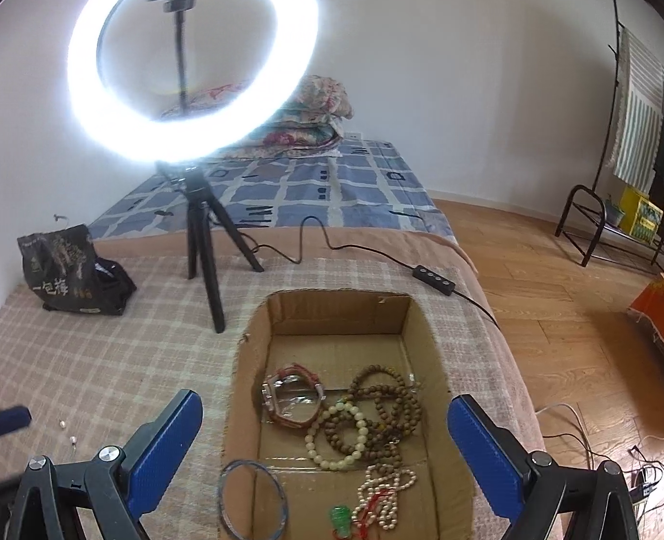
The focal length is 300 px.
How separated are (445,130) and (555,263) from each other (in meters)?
0.899

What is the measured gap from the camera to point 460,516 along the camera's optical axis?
145mm

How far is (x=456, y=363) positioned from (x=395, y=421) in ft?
0.391

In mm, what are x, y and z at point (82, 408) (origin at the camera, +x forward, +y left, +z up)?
(231, 299, -154)

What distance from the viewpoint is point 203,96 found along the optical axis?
0.900 metres

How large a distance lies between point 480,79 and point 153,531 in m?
1.906

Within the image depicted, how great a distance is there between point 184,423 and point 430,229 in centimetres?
62.1

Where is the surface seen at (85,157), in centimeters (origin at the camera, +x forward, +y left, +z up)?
(62.9, 74.0, 37.8)

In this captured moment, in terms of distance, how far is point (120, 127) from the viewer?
0.762 ft

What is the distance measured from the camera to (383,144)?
1354mm

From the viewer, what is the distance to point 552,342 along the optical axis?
0.772 metres

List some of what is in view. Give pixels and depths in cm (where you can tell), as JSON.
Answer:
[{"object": "watch", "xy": [294, 398], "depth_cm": 27.2}, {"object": "cream bead bracelet", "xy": [337, 436]}, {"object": "thin blue bangle", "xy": [253, 504]}, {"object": "green pendant", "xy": [340, 521], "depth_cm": 17.2}, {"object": "brown bead strand", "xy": [388, 405]}, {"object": "pearl string", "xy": [385, 494]}]

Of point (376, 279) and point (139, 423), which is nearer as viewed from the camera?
point (139, 423)

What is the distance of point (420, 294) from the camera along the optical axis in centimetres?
41.9

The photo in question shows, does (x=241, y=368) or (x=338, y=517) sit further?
(x=241, y=368)

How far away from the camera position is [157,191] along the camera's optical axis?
0.840 m

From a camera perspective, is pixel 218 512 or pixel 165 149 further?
pixel 165 149

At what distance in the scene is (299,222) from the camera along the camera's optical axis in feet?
2.029
